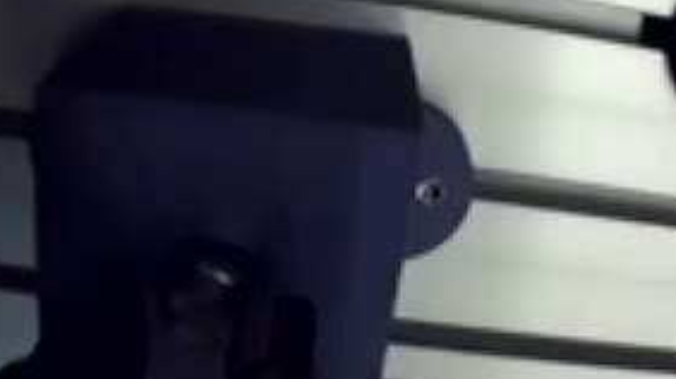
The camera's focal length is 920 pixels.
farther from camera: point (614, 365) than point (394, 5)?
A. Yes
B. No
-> A
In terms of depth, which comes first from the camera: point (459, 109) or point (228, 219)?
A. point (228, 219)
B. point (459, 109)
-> A
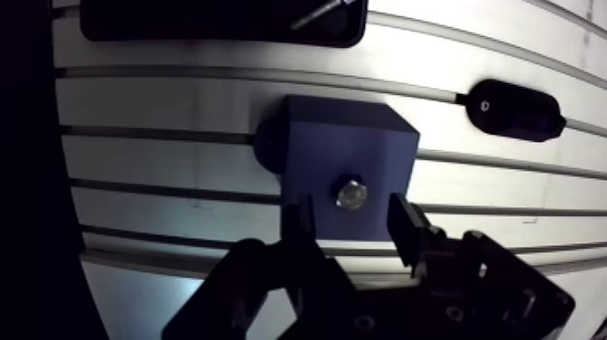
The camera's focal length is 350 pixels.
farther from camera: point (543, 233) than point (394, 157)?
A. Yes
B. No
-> A
